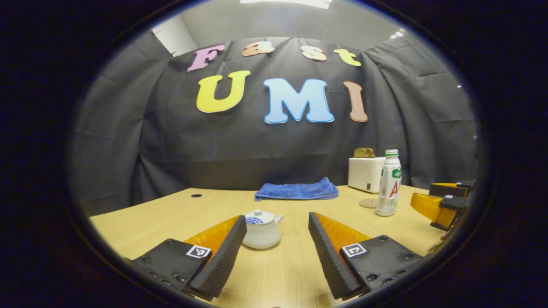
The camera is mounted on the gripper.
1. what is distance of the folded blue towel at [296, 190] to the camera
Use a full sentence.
The distance from the camera to the folded blue towel at [296, 190] is 567 millimeters.
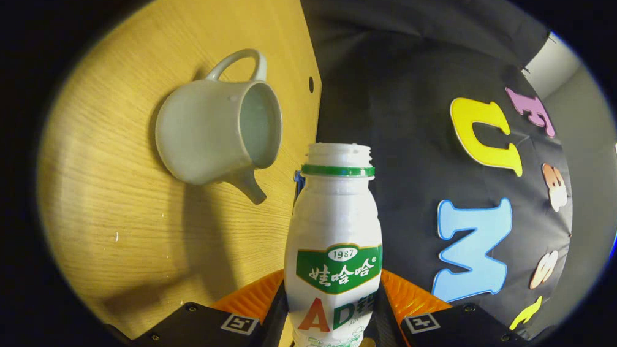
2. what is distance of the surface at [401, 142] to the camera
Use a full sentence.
The distance from the camera to the surface at [401, 142] is 461 millimeters.
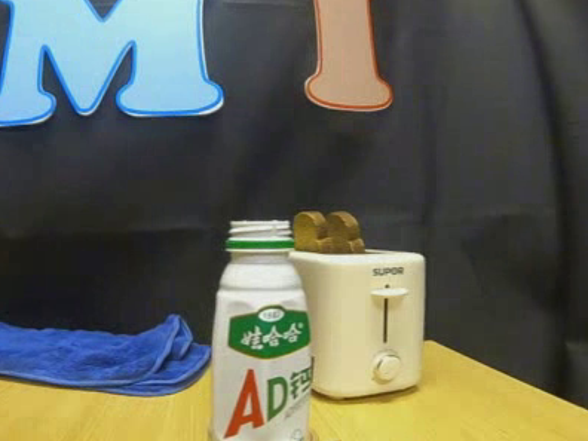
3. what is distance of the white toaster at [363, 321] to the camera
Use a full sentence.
The distance from the camera to the white toaster at [363, 321] is 440 millimeters.
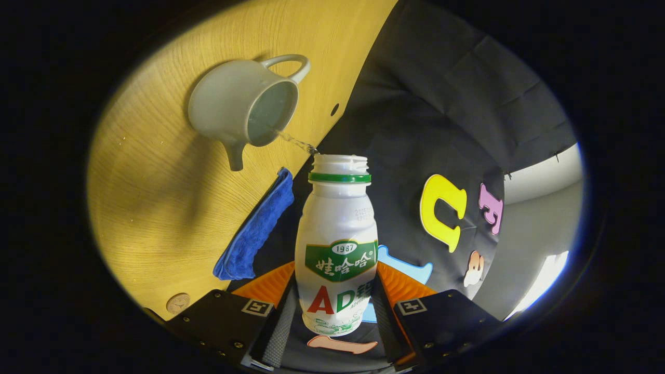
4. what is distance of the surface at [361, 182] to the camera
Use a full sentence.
The distance from the camera to the surface at [361, 182] is 93 millimeters.
